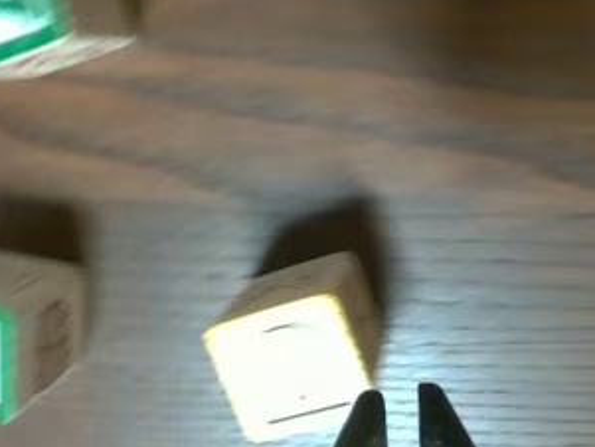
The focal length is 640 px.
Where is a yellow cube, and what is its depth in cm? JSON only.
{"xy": [295, 337], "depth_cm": 14.4}
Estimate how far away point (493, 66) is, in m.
0.149
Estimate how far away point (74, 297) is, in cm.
16.9
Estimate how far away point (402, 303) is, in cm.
16.5
